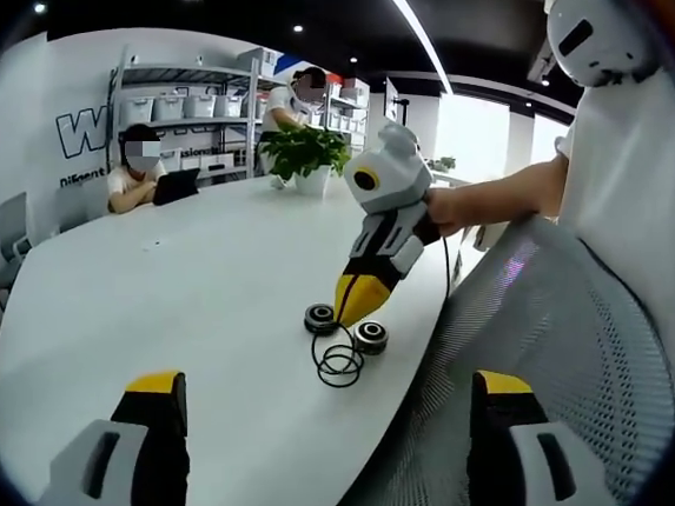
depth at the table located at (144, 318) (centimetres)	26.5
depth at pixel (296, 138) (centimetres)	90.3
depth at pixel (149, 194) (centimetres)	85.8
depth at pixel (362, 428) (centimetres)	17.9
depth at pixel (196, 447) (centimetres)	13.5
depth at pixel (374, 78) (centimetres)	467.7
